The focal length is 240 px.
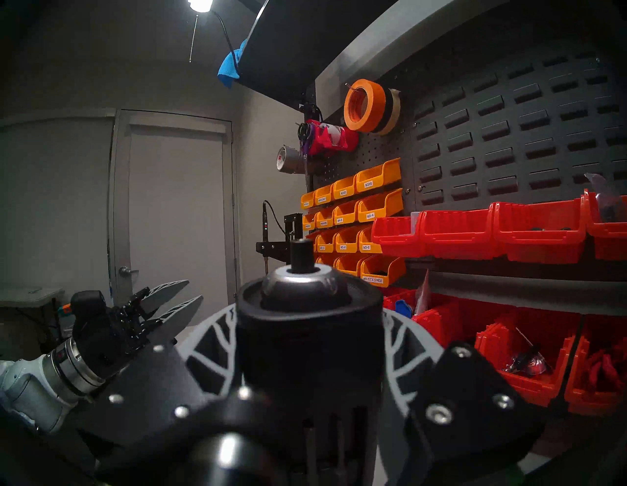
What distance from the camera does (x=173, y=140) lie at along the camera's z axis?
208.1 cm

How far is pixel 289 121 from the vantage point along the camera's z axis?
1.345 m

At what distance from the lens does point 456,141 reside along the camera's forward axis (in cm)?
44.1

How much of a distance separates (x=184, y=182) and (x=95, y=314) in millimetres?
2179

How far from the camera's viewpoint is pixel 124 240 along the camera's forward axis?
1.881m

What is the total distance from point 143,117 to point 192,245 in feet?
4.123

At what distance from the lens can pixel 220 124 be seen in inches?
87.18

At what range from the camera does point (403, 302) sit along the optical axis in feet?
1.370

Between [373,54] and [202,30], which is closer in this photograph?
[373,54]

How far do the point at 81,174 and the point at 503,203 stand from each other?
2.701 meters

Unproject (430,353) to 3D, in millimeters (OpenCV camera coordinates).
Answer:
(42, 39, 77)

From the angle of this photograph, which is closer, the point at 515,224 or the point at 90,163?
the point at 515,224

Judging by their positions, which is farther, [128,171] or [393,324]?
[128,171]

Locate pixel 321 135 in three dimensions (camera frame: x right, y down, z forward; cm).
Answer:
(3.4, -29.8, 65.8)

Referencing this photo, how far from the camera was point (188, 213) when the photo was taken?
2.150 meters

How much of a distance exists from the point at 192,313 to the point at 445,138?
0.556 meters

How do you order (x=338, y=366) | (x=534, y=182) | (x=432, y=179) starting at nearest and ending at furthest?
(x=338, y=366) < (x=534, y=182) < (x=432, y=179)

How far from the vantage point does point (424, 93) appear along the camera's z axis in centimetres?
49.3

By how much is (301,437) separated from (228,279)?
2375mm

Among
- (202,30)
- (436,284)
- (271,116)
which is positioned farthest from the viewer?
(202,30)

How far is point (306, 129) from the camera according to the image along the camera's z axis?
72.8 cm

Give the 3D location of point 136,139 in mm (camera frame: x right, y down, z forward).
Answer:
(-1565, -923, 1931)

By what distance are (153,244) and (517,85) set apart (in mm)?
2448
